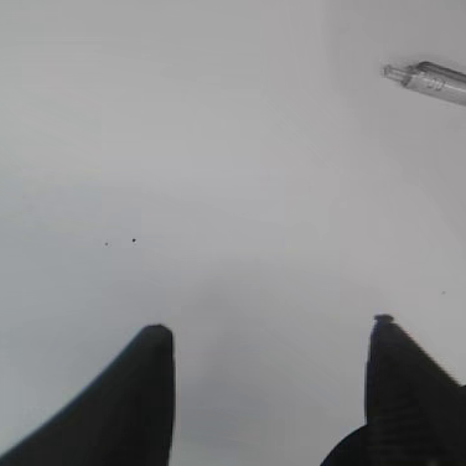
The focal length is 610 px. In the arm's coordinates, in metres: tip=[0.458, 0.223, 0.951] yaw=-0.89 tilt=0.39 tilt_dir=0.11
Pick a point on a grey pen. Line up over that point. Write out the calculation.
Grey pen: at (426, 78)
Spot straight below the gripper: (186, 255)
Offset right in the image ~ 0.122 m
Offset up in the image ~ 0.090 m
Image right, in the arm's axes = (cos(yaw), sin(yaw)) = (cos(-0.89), sin(-0.89)) = (0.629, -0.777)
Image up, in the arm's axes = (-sin(yaw), cos(yaw)) = (0.777, 0.629)
Move = offset right * image right + offset up * image up = 0.122 * (0.629, -0.777) + 0.090 * (0.777, 0.629) = (0.147, -0.038) m
New position = tip + move = (0.458, 0.223) + (0.147, -0.038) = (0.605, 0.185) m
Length of the move = sqrt(0.147**2 + (-0.038)**2) = 0.152 m
Lined up before the move (within 0.02 m)? 0.152 >= 0.02, so no
